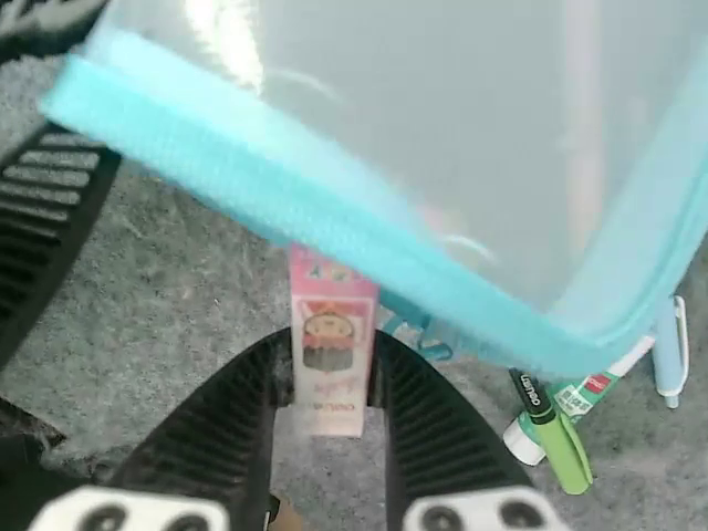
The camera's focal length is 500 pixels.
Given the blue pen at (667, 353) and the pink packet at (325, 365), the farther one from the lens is the blue pen.
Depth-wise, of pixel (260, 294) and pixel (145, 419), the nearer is pixel (260, 294).
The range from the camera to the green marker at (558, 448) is 214 mm.
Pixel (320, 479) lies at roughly 261 mm from the camera.
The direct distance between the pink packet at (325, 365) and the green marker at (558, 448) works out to 146 mm.
